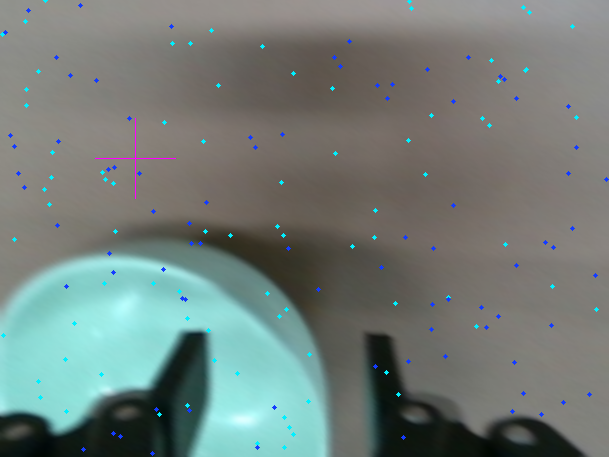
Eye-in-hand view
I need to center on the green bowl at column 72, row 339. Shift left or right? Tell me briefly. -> Should be left.
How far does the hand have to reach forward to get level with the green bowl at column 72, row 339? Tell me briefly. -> Approximately 86 mm.
